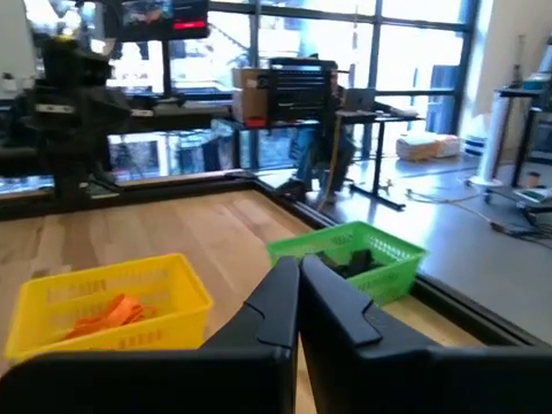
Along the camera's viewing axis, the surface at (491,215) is 306 centimeters out.
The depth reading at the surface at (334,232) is 48 centimeters.
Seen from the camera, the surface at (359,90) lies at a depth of 307 centimeters.
